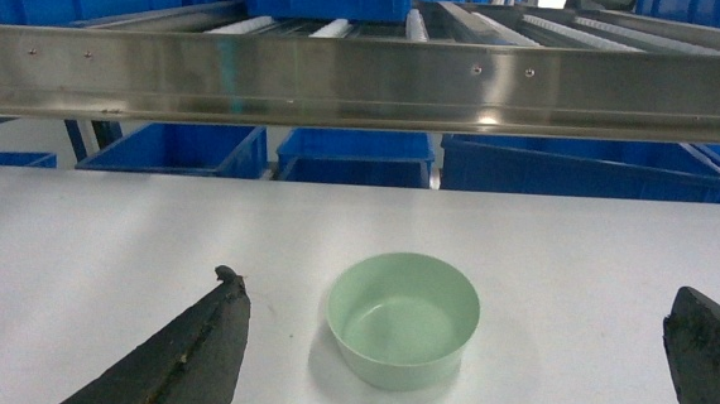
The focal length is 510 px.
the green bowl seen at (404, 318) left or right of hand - Left
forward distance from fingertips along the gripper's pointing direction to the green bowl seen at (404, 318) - 244 millimeters
